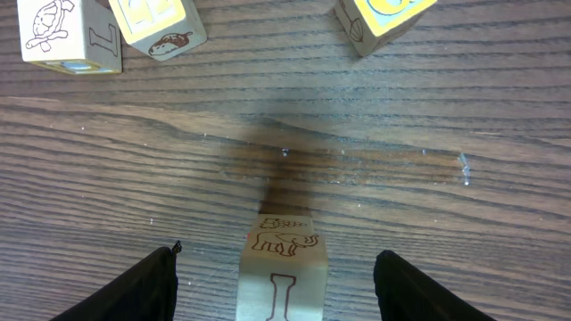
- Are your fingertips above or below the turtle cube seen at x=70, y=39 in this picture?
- below
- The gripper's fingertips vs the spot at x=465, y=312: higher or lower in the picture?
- higher
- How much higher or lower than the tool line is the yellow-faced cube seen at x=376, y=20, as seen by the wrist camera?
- up 7.4cm
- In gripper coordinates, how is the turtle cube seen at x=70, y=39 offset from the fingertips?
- left 9.7cm; up 6.7cm; forward 6.8cm
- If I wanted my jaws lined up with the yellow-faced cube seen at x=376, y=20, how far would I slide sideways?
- right 3.8cm
